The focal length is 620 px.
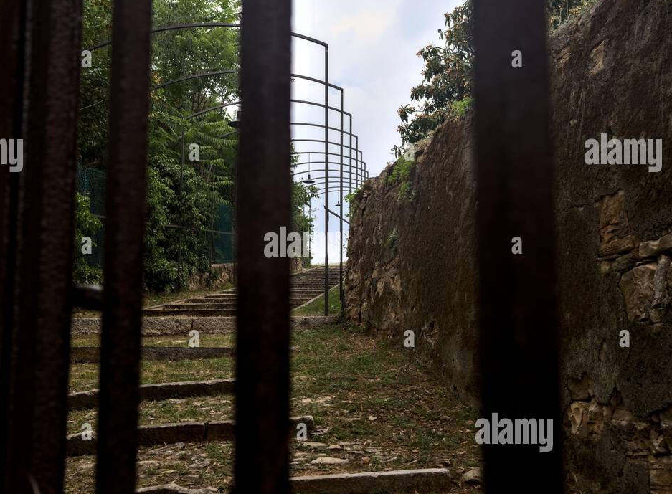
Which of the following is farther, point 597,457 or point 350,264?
point 350,264

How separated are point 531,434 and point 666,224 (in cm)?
291

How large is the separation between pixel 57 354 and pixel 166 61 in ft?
64.5

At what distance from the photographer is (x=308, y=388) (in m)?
5.71

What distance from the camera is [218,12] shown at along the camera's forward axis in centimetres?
2132

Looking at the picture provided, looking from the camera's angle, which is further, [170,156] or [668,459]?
[170,156]

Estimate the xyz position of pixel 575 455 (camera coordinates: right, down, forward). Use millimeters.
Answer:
(1376, 1204, 3600)

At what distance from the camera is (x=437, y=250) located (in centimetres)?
590

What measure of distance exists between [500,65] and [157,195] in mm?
12840

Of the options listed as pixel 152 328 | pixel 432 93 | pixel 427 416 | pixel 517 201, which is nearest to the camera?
pixel 517 201

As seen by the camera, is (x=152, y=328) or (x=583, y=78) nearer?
(x=583, y=78)

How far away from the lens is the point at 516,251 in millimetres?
597

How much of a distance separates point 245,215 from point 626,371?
298 cm

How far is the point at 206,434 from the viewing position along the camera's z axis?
435 cm

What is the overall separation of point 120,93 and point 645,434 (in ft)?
10.0

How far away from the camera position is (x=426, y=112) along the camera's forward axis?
12551 millimetres

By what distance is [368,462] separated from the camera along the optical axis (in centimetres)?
388

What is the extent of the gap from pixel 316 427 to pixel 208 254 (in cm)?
1094

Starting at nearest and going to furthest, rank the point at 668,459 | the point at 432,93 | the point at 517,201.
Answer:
the point at 517,201
the point at 668,459
the point at 432,93

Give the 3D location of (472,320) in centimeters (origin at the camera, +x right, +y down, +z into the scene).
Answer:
(111, 60, 511)

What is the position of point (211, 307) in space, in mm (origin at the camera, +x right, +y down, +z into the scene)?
(-2121, 1036, 10407)

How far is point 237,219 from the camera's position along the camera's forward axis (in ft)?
2.54

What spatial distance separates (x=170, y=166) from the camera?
45.2 feet
